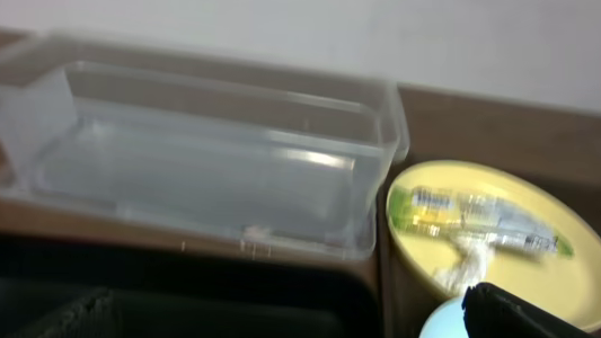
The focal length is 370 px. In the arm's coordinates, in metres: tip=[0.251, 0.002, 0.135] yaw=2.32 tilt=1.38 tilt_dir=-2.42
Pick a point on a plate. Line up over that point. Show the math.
Plate: pixel (572, 286)
Spot straight below the gripper: below the image
Error right in the image ~ 0.247 m
Error up in the image ~ 0.122 m
Image right, in the arm's axes = (cos(yaw), sin(yaw)) = (cos(2.32), sin(2.32)) = (-0.681, 0.732)
Image up, in the arm's axes = (-sin(yaw), cos(yaw)) = (-0.732, -0.681)
Move = error right * image right + error up * image up = 0.247 * (-0.681, 0.732) + 0.122 * (-0.732, -0.681) = (-0.258, 0.098) m
Target = tip + move = (0.251, 0.002) + (-0.258, 0.098) = (-0.007, 0.100) m
Distance to move = sqrt((-0.258)**2 + 0.098**2) = 0.276 m
Lined up before the move (within 0.02 m)? 0.276 >= 0.02, so no
